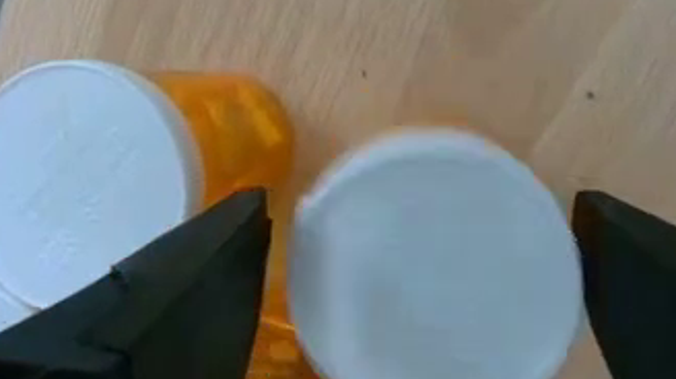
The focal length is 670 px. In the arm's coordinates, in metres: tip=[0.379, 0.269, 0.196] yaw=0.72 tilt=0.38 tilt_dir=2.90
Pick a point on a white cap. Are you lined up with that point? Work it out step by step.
White cap: pixel (429, 277)
Spot straight below the gripper: (434, 222)
Gap right in the image ≈ 0.002 m
Gap up in the image ≈ -0.003 m
Image right, in the arm's axes = (cos(yaw), sin(yaw)) = (cos(0.72), sin(0.72)) = (0.752, 0.659)
Image up, in the arm's axes = (-sin(yaw), cos(yaw)) = (-0.659, 0.752)
Move = gap right * image right + gap up * image up = 0.002 * (0.752, 0.659) + (-0.003) * (-0.659, 0.752) = (0.003, -0.001) m
Goal = tip + move = (0.379, 0.269) + (0.003, -0.001) = (0.382, 0.268) m
Distance to move = sqrt(0.003^2 + (-0.001)^2) = 0.003 m
Lined up (within 0.02 m)? 0.003 < 0.02, so yes
